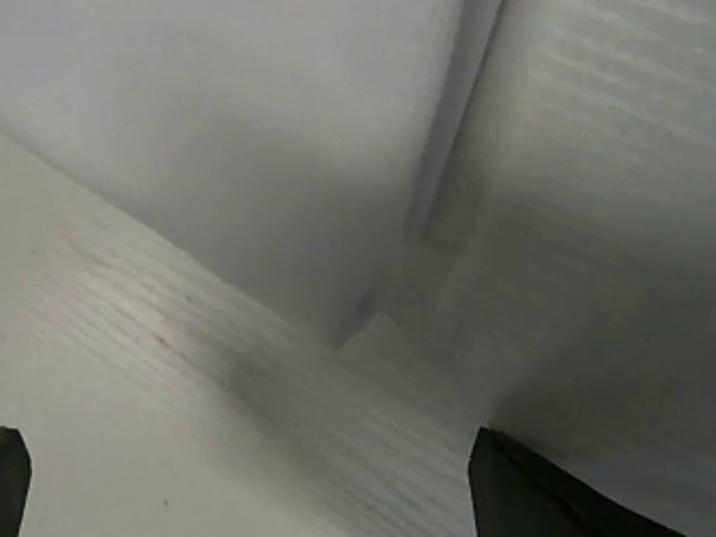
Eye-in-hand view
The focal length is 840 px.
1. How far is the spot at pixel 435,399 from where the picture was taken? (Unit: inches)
5.9
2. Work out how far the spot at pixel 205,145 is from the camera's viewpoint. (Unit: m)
0.151
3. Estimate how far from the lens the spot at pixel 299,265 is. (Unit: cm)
15.3
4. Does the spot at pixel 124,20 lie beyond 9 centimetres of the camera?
Yes
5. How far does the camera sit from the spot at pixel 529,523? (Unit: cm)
11.8
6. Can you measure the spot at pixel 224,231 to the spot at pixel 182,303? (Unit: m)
0.027
